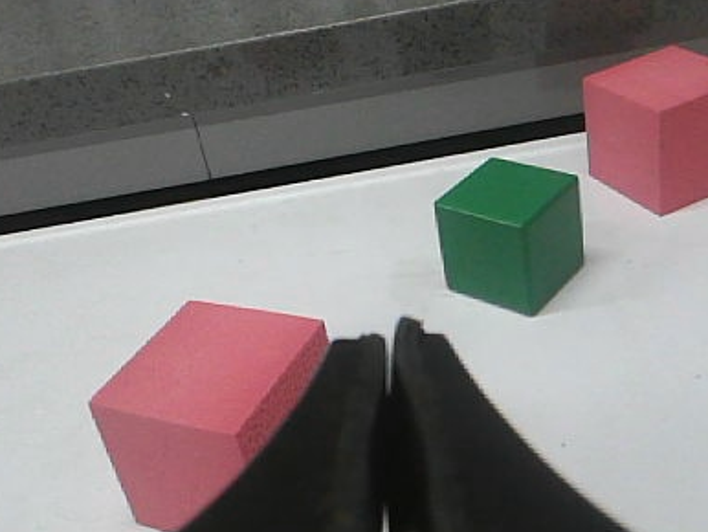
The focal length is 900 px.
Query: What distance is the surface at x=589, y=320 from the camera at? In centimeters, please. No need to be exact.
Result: 40 cm
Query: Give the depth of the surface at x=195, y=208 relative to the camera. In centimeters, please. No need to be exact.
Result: 55 cm
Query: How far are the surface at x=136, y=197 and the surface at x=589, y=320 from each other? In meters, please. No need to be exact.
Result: 0.30 m
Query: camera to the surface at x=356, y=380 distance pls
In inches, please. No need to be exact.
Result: 4 in
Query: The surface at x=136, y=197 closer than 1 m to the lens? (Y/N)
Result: Y
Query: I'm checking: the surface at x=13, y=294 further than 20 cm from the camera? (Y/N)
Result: Y
